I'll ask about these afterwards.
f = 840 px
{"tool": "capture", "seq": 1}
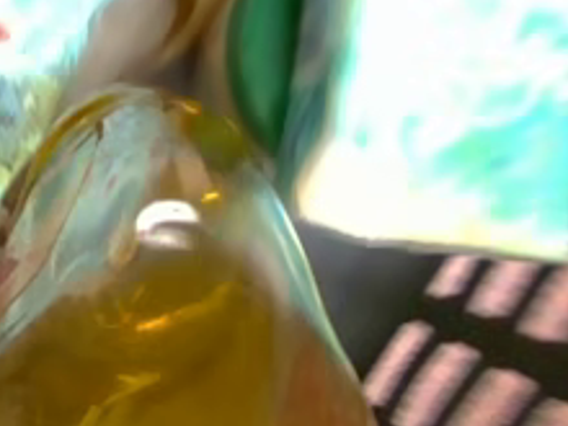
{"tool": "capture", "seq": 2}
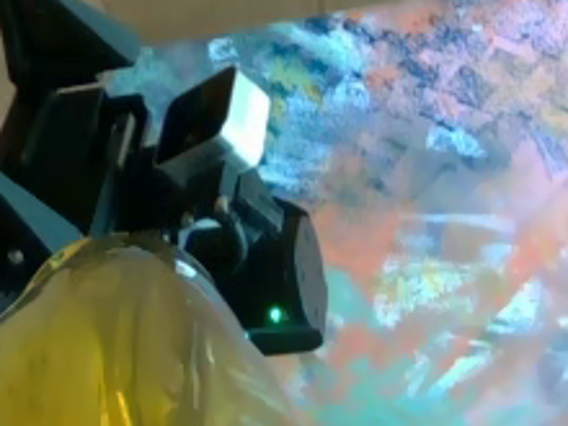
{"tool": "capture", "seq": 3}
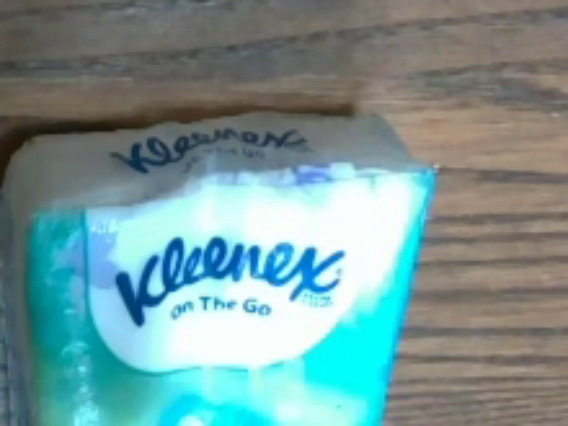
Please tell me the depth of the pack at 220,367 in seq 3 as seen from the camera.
4.1 inches
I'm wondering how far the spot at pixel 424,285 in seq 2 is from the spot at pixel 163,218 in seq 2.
33.5 inches
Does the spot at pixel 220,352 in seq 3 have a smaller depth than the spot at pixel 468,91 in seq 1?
yes
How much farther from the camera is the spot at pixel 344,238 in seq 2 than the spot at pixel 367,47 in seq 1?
39.3 inches
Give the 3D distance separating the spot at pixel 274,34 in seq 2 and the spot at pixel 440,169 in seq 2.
10.2 inches
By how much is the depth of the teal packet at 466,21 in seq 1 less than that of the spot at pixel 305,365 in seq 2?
45.5 inches
